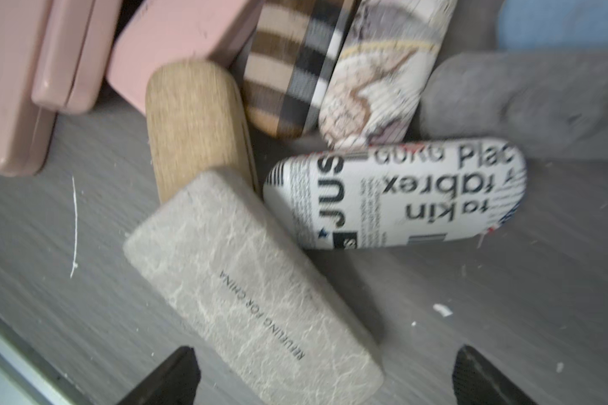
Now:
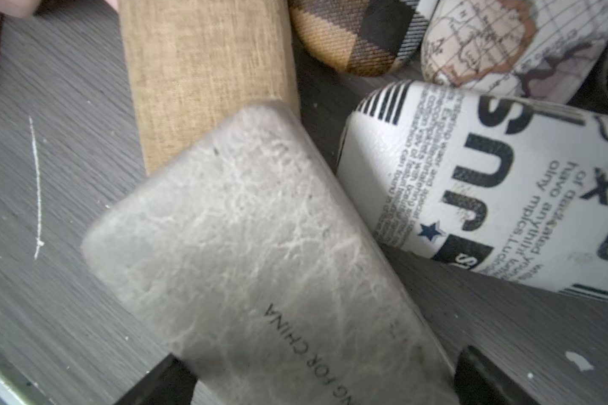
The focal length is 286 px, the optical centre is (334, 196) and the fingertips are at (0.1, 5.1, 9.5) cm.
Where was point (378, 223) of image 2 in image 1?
[296, 236]
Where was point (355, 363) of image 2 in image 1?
[273, 302]
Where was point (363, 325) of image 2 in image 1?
[274, 278]
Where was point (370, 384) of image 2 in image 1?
[284, 316]
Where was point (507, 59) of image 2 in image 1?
[358, 127]
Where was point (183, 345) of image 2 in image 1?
[176, 299]
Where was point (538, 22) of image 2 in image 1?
[371, 109]
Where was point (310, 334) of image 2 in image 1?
[245, 286]
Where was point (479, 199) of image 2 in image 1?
[336, 210]
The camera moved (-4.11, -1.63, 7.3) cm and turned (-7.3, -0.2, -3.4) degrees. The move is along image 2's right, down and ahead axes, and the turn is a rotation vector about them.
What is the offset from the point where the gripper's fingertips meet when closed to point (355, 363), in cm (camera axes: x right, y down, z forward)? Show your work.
Same point in image 1: (273, 302)
Lens distortion: small
Without the rotation = (273, 302) rotated by (7.3, 0.2, 3.4) degrees = (271, 259)
Disparity in y = 259 - 363 = -104 px
Pixels from centre = 259 - 196 = 63 px
Depth = (focal length · move down - pixels from centre · move ahead) / disparity = (286 · (-1.63) - 63 · 7.3) / (-104) = (-466.18 - 459.9) / (-104) = -926.08 / (-104) = 8.9 cm
Right of the camera ≈ 0.7 cm
Down from the camera ≈ 4.9 cm
Offset = (right, down, depth) - fingertips = (0.7, 4.9, 8.9) - (0.1, 5.1, 9.5) = (0.6, -0.2, -0.6) cm
Between the fingers? yes
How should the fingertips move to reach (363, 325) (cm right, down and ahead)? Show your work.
Same point in image 1: (274, 278)
Lens distortion: small
Without the rotation = (274, 278) rotated by (7.3, 0.2, 3.4) degrees = (273, 236)
Disparity in x = 273 - 363 = -90 px
Pixels from centre = 273 - 334 = -61 px
Depth = (focal length · move right - pixels from centre · move ahead) / disparity = (286 · (-4.11) - (-61) · 7.3) / (-90) = (-1175.46 - (-445.3)) / (-90) = -730.16 / (-90) = 8.1 cm
Right of the camera ≈ 0.8 cm
Down from the camera ≈ 3.4 cm
Offset = (right, down, depth) - fingertips = (0.8, 3.4, 8.1) - (0.1, 5.1, 9.5) = (0.7, -1.7, -1.4) cm
Between the fingers? no
